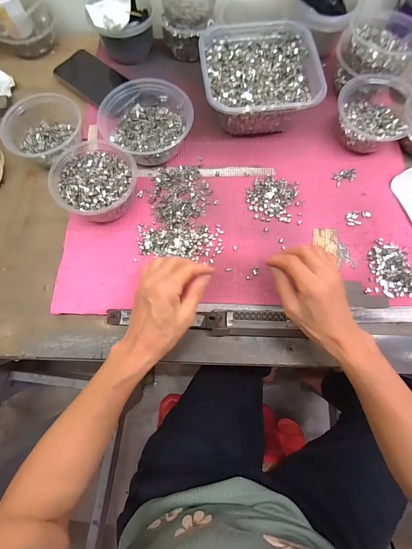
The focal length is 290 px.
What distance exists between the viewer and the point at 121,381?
12.12 inches

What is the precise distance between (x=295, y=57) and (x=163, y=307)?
452mm

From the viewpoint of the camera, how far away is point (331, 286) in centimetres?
31.8

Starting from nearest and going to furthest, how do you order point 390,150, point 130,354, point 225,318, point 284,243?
1. point 130,354
2. point 225,318
3. point 284,243
4. point 390,150

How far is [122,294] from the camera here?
400 mm

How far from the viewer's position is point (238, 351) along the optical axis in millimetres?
391

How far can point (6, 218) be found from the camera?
1.454 feet

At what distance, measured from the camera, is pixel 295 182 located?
45.3cm

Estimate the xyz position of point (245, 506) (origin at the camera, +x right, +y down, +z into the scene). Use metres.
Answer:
(0.053, 0.307, 0.381)

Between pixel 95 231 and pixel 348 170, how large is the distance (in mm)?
405

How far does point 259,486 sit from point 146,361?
0.853 feet

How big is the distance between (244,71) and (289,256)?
33.1cm

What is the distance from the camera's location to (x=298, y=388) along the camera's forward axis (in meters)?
1.011

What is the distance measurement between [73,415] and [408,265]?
0.465 meters

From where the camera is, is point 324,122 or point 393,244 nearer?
point 393,244

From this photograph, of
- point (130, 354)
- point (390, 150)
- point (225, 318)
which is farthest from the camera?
point (390, 150)

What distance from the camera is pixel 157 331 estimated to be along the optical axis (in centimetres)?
31.0

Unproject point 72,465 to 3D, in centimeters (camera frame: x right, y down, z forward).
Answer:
(-13.5, 19.3, 29.1)

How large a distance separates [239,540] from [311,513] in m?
0.302

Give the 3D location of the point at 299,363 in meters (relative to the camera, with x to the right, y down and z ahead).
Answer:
(0.125, 0.119, 0.385)

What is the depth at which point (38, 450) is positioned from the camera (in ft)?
0.981

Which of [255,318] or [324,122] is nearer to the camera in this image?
[255,318]

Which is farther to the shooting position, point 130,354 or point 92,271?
point 92,271
